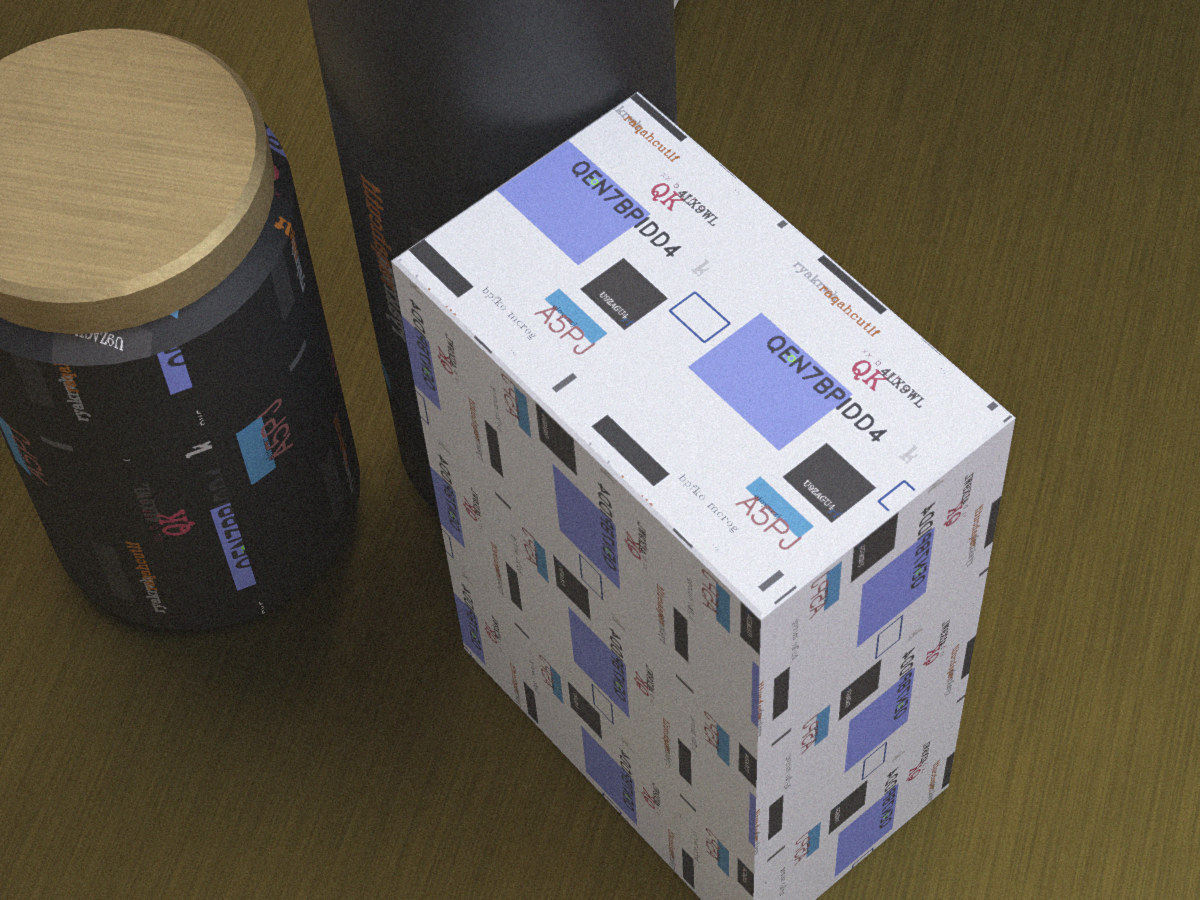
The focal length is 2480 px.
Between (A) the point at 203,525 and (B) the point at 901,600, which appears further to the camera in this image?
(A) the point at 203,525

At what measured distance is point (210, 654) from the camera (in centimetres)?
62.1

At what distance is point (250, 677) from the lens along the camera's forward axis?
0.617 meters

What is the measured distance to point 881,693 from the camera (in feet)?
1.674

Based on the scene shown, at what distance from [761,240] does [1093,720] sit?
0.603ft

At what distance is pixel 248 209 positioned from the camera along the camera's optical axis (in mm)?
518

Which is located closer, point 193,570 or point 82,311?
point 82,311

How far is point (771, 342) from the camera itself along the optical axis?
1.532ft

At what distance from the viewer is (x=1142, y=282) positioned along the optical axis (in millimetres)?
670

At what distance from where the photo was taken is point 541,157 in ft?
1.653

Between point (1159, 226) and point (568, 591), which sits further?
point (1159, 226)

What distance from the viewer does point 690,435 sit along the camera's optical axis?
45.6cm

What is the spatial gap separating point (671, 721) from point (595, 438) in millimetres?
84

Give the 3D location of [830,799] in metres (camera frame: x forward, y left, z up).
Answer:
(0.535, -0.050, -0.075)

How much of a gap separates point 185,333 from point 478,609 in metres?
0.106

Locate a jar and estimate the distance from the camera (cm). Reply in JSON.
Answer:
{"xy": [164, 334], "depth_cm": 52.0}

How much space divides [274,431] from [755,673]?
0.521ft

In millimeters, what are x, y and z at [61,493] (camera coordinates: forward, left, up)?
(573, 125, -10)
